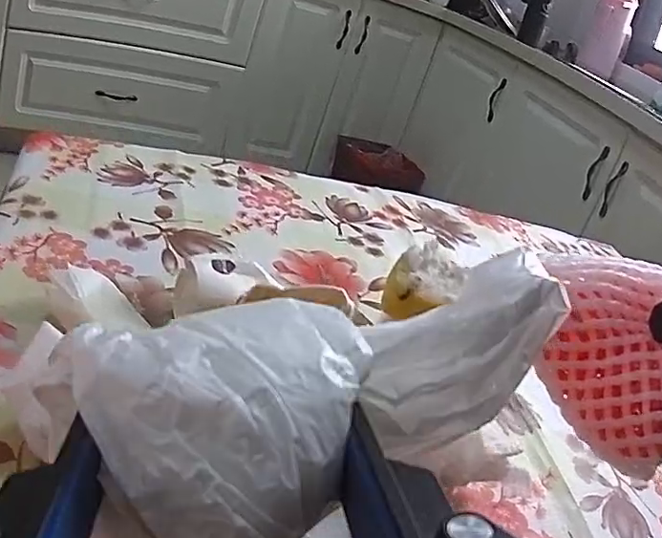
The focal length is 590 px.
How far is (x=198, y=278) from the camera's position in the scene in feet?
1.072

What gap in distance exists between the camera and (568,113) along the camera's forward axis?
1.288m

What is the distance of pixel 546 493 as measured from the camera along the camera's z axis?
1.150 feet

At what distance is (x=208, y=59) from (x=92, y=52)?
13.93 inches

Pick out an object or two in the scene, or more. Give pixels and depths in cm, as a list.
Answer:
- crumpled white plastic bag (224, 401): 10.3 cm

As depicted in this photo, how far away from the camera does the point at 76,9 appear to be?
147.1cm

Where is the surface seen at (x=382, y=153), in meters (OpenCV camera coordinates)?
(0.169, -0.364, 1.847)

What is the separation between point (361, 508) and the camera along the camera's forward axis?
102mm

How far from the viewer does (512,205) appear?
145.4cm

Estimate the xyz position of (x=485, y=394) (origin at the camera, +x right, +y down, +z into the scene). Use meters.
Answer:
(0.038, 0.030, 0.138)

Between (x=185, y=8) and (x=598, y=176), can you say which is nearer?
(x=598, y=176)

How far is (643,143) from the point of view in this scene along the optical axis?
1.074m

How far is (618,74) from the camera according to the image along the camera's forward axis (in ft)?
5.843

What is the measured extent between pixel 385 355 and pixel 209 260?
0.224 m

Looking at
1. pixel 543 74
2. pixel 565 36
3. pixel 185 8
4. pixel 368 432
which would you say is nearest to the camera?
pixel 368 432

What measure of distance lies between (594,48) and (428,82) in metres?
0.605

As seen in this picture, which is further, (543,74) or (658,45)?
(658,45)

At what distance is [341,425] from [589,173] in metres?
1.263
